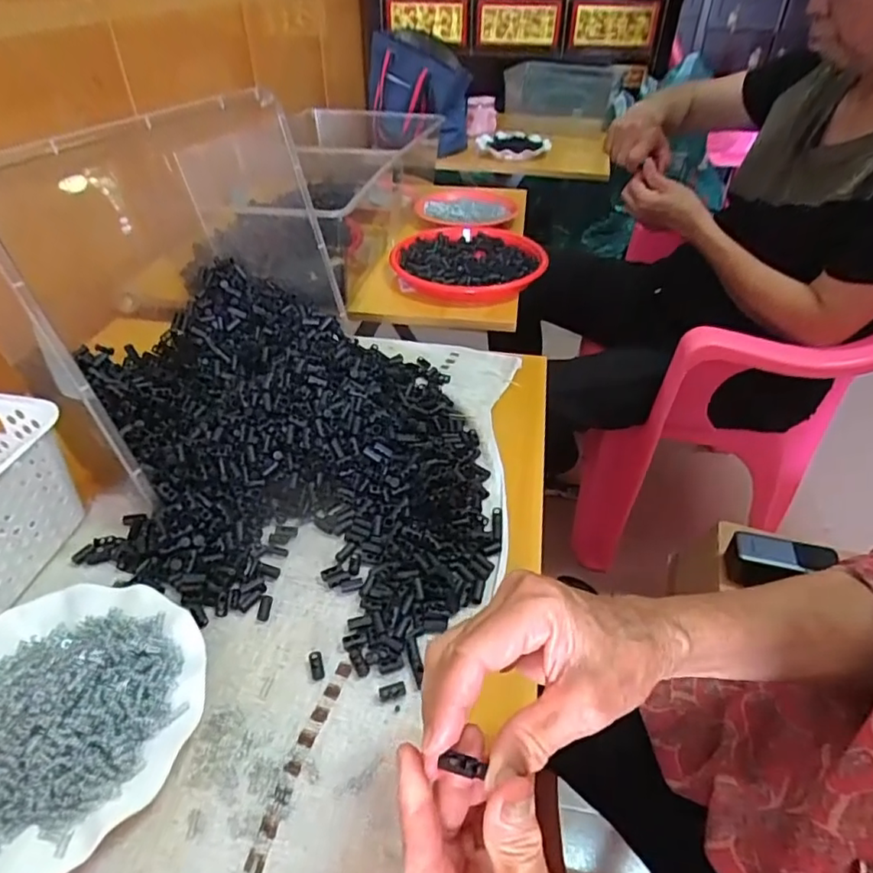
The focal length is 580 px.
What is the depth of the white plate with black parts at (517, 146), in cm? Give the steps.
Endpoints: (475, 144), (551, 144)
Actual size ≈ 20.3 cm
Size in the image = 551 − 475 = 76 px
Depth = focal length × actual size ÷ size in the image = 580 × 20.3 ÷ 76 = 154.9 cm
